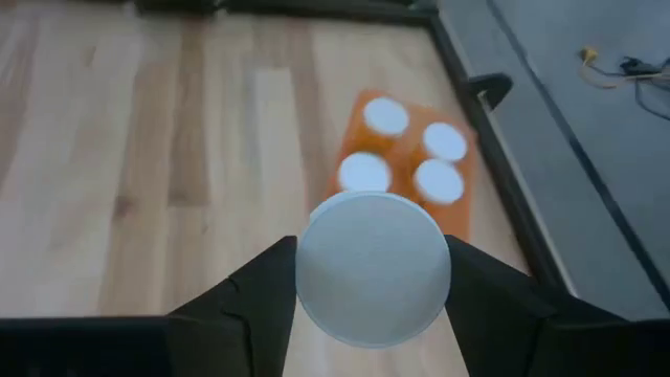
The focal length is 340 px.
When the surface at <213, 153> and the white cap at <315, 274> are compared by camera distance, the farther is the surface at <213, 153>.
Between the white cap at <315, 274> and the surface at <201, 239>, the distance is 24.3 cm.
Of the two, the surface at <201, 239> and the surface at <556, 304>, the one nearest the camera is the surface at <556, 304>.
